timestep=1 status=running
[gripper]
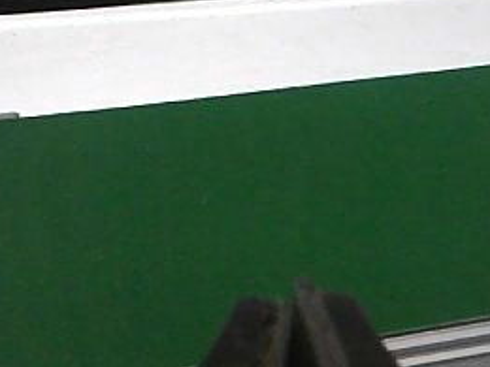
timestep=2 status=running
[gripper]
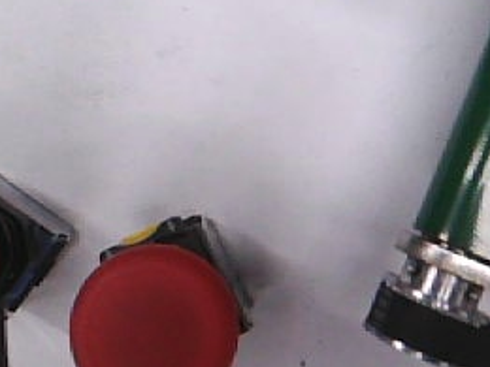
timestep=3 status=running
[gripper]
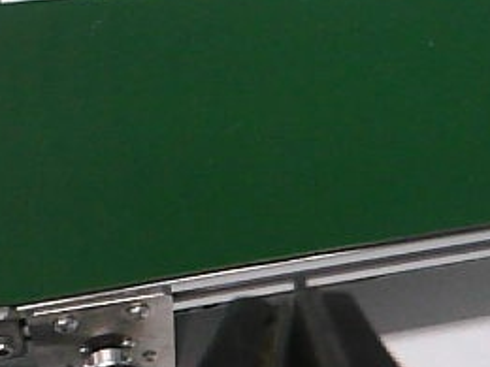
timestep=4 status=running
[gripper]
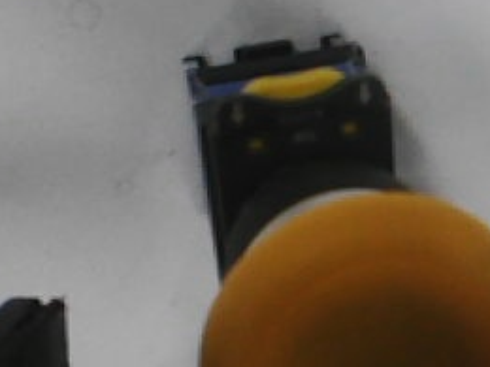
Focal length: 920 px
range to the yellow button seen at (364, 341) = 0.100 meters
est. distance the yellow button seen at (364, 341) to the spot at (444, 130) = 0.087 meters
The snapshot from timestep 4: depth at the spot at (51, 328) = 0.119 meters
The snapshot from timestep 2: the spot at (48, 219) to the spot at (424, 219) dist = 0.116 meters
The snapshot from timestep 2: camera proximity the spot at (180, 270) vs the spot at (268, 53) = the spot at (180, 270)
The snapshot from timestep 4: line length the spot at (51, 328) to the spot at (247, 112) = 0.039 meters
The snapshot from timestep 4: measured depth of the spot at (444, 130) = 0.178 meters
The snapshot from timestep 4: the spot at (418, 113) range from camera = 0.176 meters
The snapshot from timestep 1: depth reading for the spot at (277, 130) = 0.426 meters
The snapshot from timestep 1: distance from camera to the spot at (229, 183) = 0.402 meters
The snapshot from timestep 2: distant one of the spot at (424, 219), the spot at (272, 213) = the spot at (272, 213)
